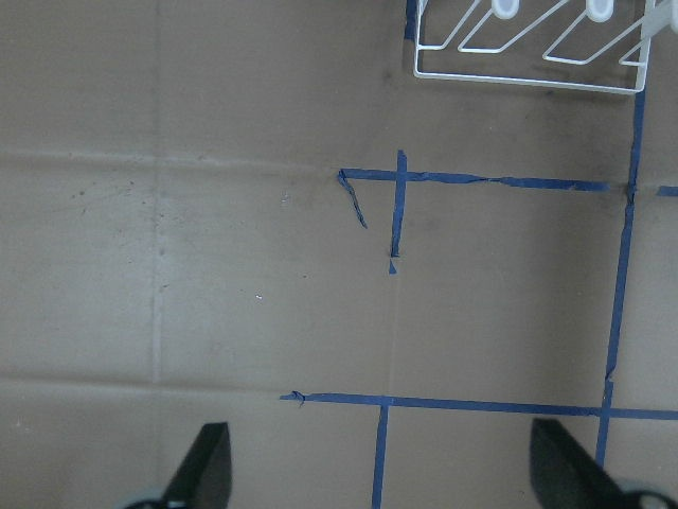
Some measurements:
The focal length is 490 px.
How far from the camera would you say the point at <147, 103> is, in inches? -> About 19.7 in.
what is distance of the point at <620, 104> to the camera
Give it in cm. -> About 49.9 cm.
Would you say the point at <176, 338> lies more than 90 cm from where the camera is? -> No.
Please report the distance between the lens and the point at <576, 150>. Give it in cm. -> About 50.4 cm.
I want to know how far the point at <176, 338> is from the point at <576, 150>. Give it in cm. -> About 46.2 cm.
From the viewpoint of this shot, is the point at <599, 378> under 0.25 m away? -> No.
